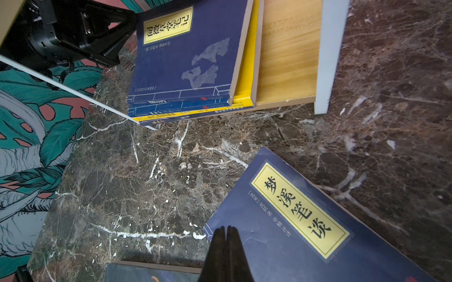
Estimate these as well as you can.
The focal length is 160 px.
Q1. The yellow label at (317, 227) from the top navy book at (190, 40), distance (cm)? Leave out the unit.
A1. 23.5

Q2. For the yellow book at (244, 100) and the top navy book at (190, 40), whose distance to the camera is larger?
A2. top navy book

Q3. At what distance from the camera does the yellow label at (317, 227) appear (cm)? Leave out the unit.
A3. 14.7

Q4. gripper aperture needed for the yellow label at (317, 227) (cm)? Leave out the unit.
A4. 3.0

